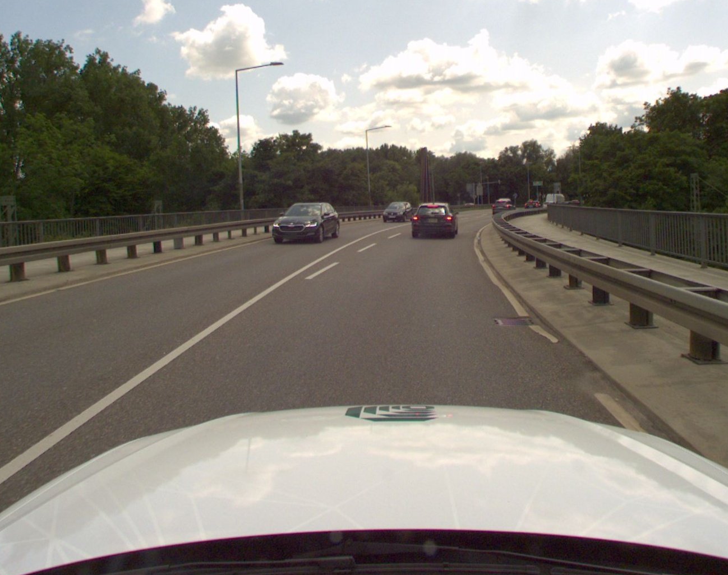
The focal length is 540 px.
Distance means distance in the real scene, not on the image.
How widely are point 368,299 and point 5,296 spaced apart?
5788mm

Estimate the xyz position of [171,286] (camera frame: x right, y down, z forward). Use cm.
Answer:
(-354, -6, 1029)

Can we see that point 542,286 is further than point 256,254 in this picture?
No

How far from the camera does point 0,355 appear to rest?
5.78 metres

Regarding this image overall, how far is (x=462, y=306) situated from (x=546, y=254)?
6.89ft

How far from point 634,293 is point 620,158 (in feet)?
210

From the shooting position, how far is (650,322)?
5958 mm

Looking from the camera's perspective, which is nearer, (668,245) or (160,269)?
(668,245)

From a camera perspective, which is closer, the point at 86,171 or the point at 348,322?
the point at 348,322

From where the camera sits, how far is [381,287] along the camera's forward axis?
9.81m

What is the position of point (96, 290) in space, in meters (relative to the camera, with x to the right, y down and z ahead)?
(-4.66, 0.01, 9.81)

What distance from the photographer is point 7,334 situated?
6670 millimetres

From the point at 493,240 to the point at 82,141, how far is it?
47653 millimetres

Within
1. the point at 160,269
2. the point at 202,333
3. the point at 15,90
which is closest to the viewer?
the point at 202,333

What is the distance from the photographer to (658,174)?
56.4m

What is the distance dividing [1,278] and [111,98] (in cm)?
7113

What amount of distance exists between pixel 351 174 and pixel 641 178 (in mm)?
32112

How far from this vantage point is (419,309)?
795 centimetres

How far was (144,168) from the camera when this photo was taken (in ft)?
189

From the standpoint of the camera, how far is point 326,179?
5257 cm

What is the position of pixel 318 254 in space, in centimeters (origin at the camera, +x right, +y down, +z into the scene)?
(-133, -101, 1617)

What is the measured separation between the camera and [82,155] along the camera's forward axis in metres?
54.8

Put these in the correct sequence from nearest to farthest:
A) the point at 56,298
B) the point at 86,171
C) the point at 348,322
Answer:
the point at 348,322 < the point at 56,298 < the point at 86,171
